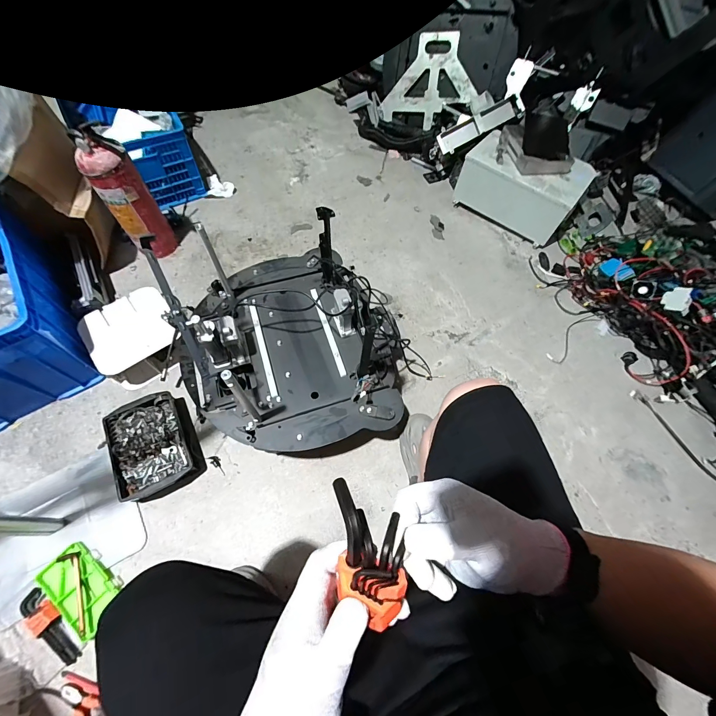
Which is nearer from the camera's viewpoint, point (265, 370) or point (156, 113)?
point (265, 370)

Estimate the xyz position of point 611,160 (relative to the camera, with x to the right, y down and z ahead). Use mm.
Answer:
(1009, -788, 1310)

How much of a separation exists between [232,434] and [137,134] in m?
1.218

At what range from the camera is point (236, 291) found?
97.7cm

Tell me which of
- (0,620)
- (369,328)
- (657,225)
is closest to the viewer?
(369,328)

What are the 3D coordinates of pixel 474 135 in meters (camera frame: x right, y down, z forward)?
(0.452, -0.862, 1.276)

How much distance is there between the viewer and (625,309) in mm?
1062

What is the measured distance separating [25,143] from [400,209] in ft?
3.899

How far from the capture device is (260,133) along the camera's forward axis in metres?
1.569

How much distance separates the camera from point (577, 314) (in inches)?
44.67

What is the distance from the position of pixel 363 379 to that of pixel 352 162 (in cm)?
116.8

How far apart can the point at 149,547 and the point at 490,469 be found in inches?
33.34

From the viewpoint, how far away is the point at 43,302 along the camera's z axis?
874mm

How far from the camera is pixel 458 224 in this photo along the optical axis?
131.1cm

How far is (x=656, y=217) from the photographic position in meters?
1.218

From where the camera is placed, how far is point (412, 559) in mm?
253

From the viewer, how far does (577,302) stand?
1.148 meters

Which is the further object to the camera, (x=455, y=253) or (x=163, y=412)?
(x=455, y=253)

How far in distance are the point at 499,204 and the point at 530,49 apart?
577mm

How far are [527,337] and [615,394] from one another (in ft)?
1.003

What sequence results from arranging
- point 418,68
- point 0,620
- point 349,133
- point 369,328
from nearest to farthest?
point 369,328 → point 0,620 → point 418,68 → point 349,133

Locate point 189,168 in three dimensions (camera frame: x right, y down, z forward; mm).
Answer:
(-658, -736, 1281)

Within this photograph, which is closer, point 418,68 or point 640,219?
point 640,219
